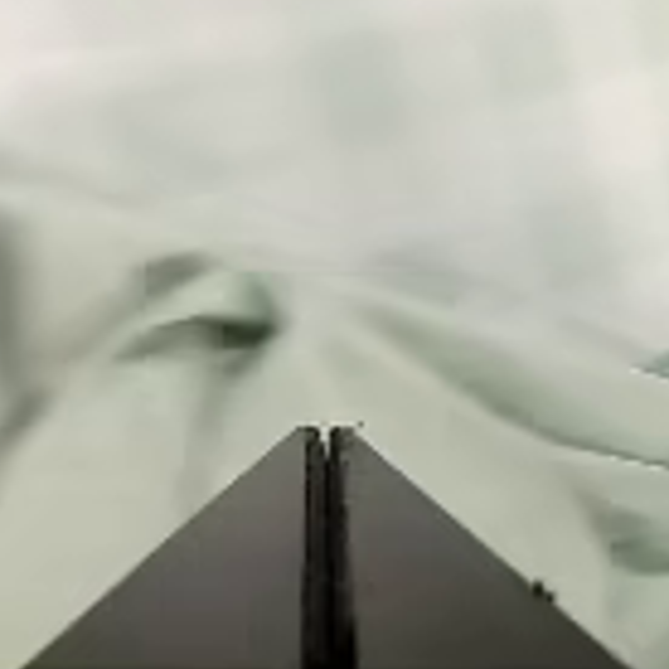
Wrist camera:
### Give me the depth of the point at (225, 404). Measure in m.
0.418 m.

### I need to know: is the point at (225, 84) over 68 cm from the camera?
no

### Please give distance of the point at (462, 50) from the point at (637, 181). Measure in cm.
That's roughly 10.0 cm.

